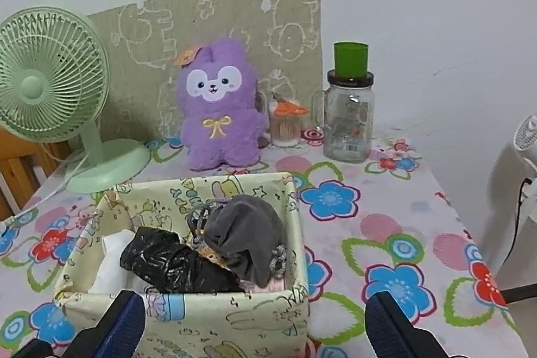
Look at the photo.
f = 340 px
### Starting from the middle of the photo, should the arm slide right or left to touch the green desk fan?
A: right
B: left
B

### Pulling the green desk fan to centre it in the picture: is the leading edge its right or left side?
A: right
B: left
A

